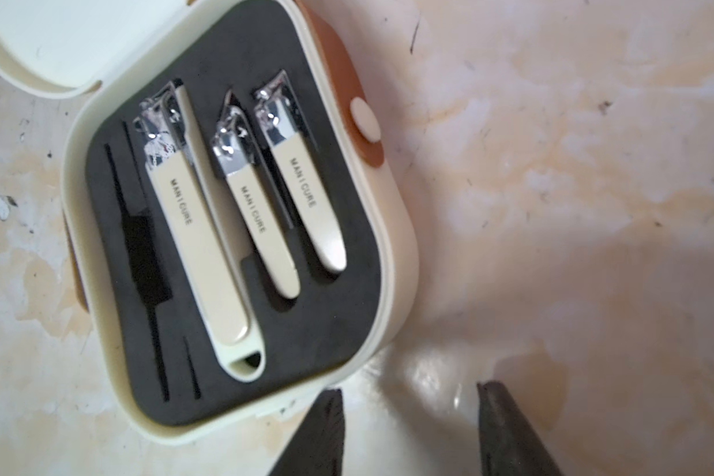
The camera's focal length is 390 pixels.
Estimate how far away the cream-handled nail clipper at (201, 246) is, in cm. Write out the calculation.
Actual size ≈ 8.7 cm
Edges: (155, 95), (243, 380)
Apparent size = √((243 - 155)² + (380 - 95)²) = 298 px
Depth = focal length · actual size / apparent size = 390 · 8.7 / 298 = 11.4 cm
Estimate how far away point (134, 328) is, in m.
0.128
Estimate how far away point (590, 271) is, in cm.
9.4
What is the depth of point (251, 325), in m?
0.111
